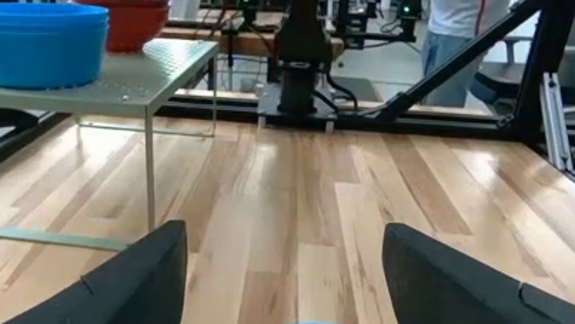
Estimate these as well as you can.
(1) Compute the norm of the vector from the blue bowls at [36, 40] to the small raised shelf at [134, 74].
(1) 1.3 in (2) 4.2 in (3) 7.5 in (4) 2.4 in
Solution: (2)
(2) am i right that the blue bowls at [36, 40] is further from camera than the spot at [316, 261]
(1) Yes (2) No
Solution: (2)
(3) distance camera the small raised shelf at [134, 74]
(1) 34.3 in (2) 17.2 in
Solution: (2)
(4) the depth at the spot at [484, 236]?
(1) 18.8 in (2) 28.6 in
Solution: (1)
(5) how far away is the spot at [344, 223] from the camera in this shot
(1) 34.2 in (2) 18.9 in
Solution: (2)
(6) Q: distance between the spot at [153, 54] and the spot at [184, 211]?
(1) 7.7 in (2) 5.5 in (3) 3.9 in
Solution: (1)
(7) depth check: the spot at [36, 49] beyond the spot at [316, 174]?
(1) No (2) Yes
Solution: (1)
(8) Not the pixel distance, the real one: how far is the spot at [316, 174] from the spot at [316, 261]?
(1) 7.7 in (2) 14.1 in
Solution: (1)
